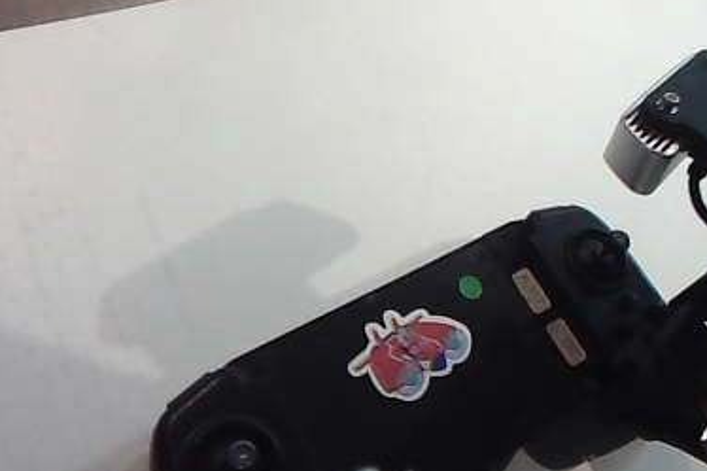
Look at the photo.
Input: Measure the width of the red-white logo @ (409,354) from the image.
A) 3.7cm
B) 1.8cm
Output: A)
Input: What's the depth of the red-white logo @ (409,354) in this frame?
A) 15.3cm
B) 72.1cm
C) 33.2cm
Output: C)
